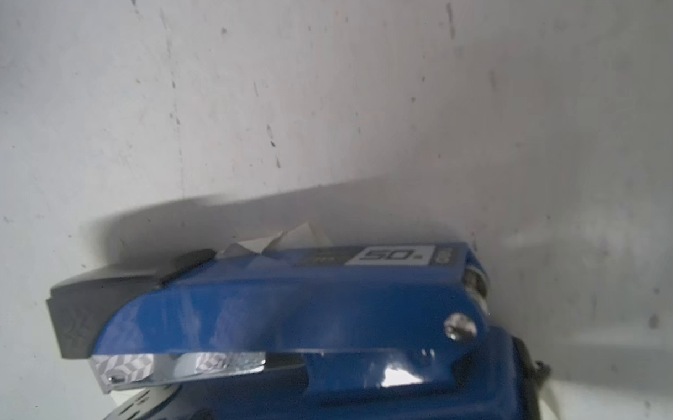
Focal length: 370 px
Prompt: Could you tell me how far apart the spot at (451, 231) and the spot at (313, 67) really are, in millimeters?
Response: 52 millimeters

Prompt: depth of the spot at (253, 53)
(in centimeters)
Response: 9.4 centimeters

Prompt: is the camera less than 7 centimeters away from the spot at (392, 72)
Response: No

